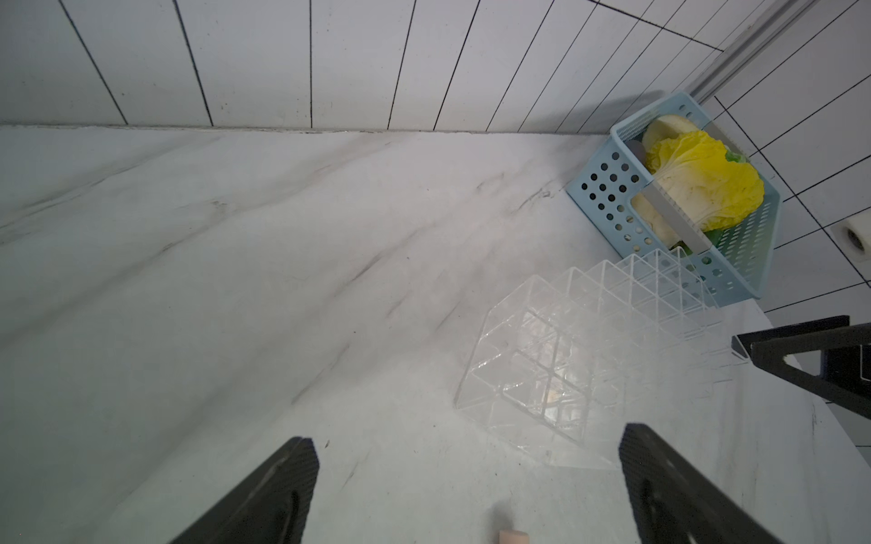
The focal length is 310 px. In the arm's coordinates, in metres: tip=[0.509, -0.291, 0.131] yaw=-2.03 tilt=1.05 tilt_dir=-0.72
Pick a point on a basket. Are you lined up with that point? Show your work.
Basket: at (630, 235)
Spot straight below the gripper: (378, 454)
Offset right in the picture ≈ 0.244 m
Offset up in the picture ≈ 0.195 m
Picture right, in the arm's axes = (cos(yaw), sin(yaw)) = (cos(-2.03), sin(-2.03)) = (-0.443, -0.896)
Picture up, in the arm's axes = (-sin(yaw), cos(yaw)) = (0.896, -0.443)
Move = offset right * picture right + offset up * picture up = 0.244 * (-0.443, -0.896) + 0.195 * (0.896, -0.443) = (0.067, -0.305) m
Target = tip + move = (0.509, -0.291) + (0.067, -0.305) = (0.576, -0.596) m
Distance to move = sqrt(0.067^2 + (-0.305)^2) = 0.312 m
Lined up (within 0.02 m)? 0.312 >= 0.02, so no
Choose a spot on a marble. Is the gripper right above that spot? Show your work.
Marble: at (252, 288)
Spot straight below the gripper: (378, 454)
Offset right in the picture ≈ -0.090 m
Offset up in the picture ≈ 0.085 m
Picture right, in the arm's axes = (cos(yaw), sin(yaw)) = (cos(-2.03), sin(-2.03)) = (-0.443, -0.896)
Picture up, in the arm's axes = (-sin(yaw), cos(yaw)) = (0.896, -0.443)
Move = offset right * picture right + offset up * picture up = -0.090 * (-0.443, -0.896) + 0.085 * (0.896, -0.443) = (0.116, 0.043) m
Target = tip + move = (0.509, -0.291) + (0.116, 0.043) = (0.625, -0.248) m
Distance to move = sqrt(0.116^2 + 0.043^2) = 0.124 m
Lined up (within 0.02 m)? 0.124 >= 0.02, so no
